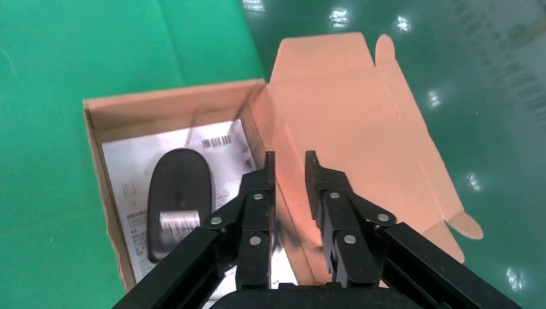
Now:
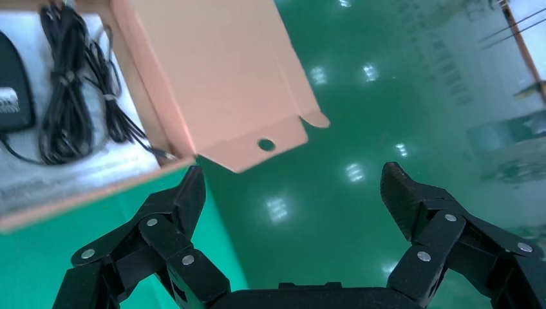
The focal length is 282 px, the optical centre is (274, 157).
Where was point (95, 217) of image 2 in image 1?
out of view
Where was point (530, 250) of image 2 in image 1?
on the gripper
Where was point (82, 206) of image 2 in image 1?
out of view
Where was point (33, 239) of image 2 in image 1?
out of view
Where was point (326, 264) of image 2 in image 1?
out of view
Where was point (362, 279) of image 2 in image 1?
out of view
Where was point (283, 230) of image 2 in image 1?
out of view
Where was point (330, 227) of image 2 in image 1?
out of view
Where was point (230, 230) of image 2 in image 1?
out of view
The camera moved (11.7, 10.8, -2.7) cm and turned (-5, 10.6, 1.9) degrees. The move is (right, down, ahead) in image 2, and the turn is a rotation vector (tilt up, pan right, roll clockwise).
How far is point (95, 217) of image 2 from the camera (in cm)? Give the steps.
In image 1: out of view, so can't triangulate
Depth by eye ≈ 30.2 cm
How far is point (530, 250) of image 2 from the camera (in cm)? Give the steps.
In image 1: it moves with the camera, so can't triangulate
Depth by eye ≈ 8.6 cm
